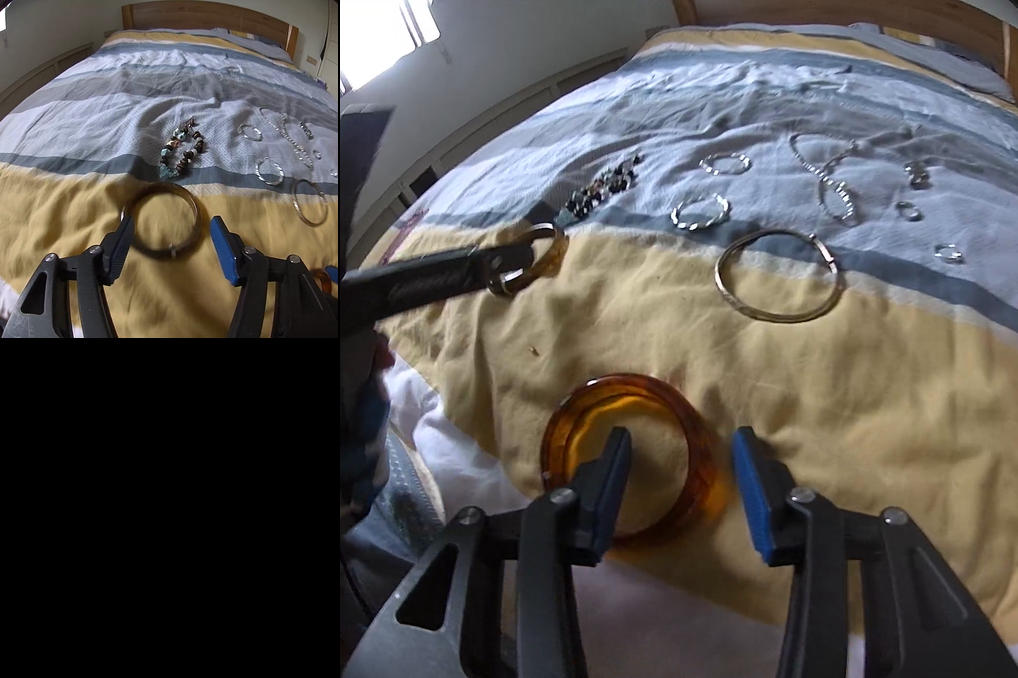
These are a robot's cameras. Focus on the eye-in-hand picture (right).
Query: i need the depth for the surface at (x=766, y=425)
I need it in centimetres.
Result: Looks like 12.0 cm.
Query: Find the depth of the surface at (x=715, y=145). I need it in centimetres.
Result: Around 26.5 cm.
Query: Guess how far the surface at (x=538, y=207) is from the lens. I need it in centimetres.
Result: About 26.4 cm from the camera.
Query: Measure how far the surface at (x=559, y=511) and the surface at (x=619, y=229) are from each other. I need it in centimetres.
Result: Straight line: 19.6 cm.
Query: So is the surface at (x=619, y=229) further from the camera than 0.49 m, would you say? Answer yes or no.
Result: no
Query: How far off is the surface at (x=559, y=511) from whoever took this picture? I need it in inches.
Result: It's 2.6 in away.
